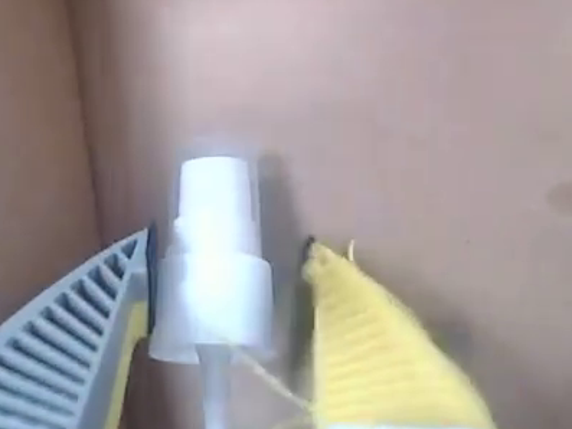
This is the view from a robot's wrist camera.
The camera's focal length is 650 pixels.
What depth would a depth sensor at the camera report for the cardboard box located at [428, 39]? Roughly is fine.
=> Approx. 144 mm.
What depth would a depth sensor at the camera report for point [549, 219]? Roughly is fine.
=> Approx. 145 mm.
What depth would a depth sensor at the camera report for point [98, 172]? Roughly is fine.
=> Approx. 149 mm.
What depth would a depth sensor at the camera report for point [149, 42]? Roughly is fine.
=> Approx. 147 mm.
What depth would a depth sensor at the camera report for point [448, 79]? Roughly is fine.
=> Approx. 144 mm.
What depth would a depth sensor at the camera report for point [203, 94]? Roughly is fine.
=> Approx. 146 mm.
